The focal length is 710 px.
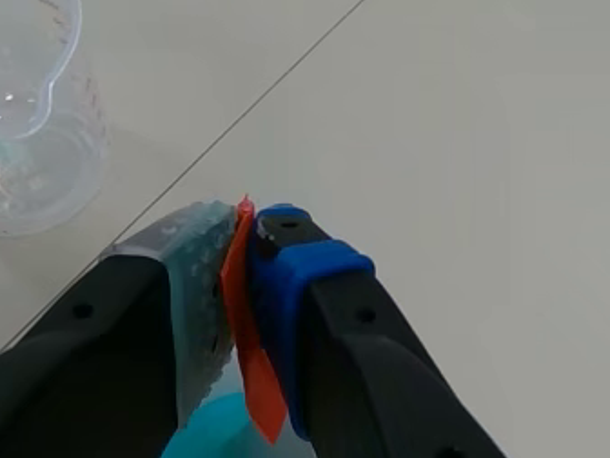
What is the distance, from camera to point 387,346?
0.271 feet

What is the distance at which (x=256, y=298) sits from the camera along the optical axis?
120mm

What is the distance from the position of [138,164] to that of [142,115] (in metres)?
0.03

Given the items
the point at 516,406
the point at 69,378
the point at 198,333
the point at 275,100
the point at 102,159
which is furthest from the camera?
the point at 275,100

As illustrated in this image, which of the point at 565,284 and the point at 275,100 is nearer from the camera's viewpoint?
the point at 565,284

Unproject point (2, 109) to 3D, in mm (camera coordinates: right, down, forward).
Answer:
(-138, -54, 323)

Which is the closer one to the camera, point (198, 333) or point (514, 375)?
point (198, 333)

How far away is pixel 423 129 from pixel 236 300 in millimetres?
224

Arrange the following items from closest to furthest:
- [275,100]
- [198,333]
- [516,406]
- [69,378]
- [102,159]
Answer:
1. [69,378]
2. [198,333]
3. [516,406]
4. [102,159]
5. [275,100]

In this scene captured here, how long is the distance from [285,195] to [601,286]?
0.14 meters

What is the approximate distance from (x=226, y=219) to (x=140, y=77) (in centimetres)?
23.7

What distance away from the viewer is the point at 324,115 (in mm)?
330

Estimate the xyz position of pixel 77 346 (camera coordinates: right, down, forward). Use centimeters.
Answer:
(-2.6, 1.3, 8.1)

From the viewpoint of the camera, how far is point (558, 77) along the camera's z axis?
0.34m

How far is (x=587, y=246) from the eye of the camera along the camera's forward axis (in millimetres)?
305

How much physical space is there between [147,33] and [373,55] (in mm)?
111

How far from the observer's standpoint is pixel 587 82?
13.39 inches

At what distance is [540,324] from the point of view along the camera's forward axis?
0.29 meters

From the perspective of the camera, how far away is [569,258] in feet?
0.99

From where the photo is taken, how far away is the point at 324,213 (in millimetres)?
310

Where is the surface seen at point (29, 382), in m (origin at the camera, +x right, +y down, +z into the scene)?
(-0.029, 0.016, 0.074)

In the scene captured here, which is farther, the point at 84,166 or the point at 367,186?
the point at 367,186

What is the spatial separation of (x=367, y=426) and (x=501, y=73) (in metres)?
0.30
